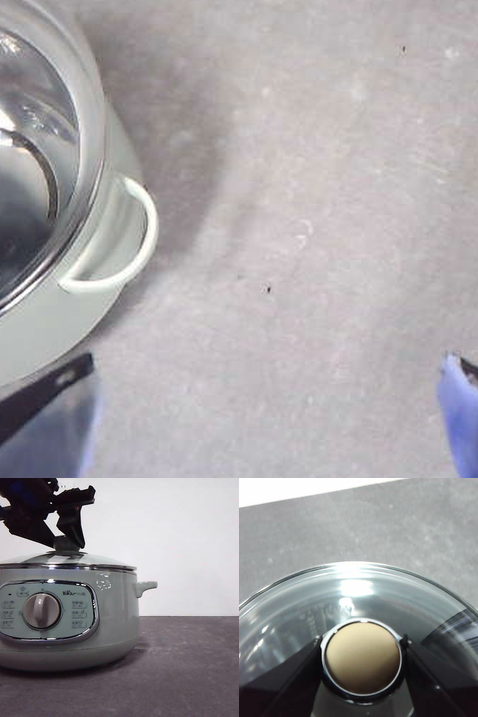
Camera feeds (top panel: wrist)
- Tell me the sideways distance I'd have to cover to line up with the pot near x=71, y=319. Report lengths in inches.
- 4.8 inches left
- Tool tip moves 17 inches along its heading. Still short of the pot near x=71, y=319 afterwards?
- No
